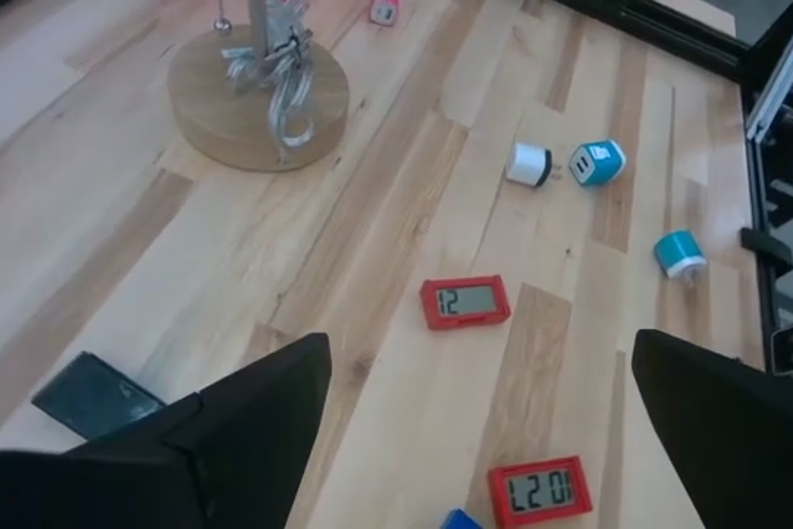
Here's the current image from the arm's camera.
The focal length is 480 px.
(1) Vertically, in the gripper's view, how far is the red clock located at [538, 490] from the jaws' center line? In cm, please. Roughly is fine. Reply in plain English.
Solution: In the tool frame, the up-or-down offset from the tool line to the red clock located at [538, 490] is 18 cm down.
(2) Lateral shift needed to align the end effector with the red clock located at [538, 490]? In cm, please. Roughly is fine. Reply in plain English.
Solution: Relative to the jaws, the side-to-side position of the red clock located at [538, 490] is 5 cm to the right.
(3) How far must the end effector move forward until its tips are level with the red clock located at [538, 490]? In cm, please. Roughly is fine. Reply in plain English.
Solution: Projected onto the approach axis, the distance from the fingertips to the red clock located at [538, 490] comes to 14 cm.
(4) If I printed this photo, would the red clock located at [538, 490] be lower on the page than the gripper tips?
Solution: Yes.
